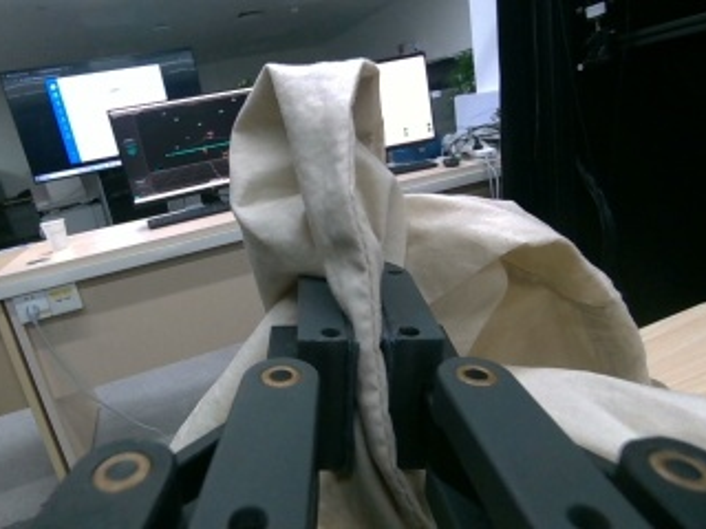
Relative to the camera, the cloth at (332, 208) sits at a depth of 0.10 m.
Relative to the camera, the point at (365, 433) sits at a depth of 0.08 m.
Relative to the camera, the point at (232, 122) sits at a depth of 1.91 m.
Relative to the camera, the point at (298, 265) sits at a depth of 0.11 m.
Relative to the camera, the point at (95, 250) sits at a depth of 1.44 m.
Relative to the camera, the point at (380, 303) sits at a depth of 0.09 m.
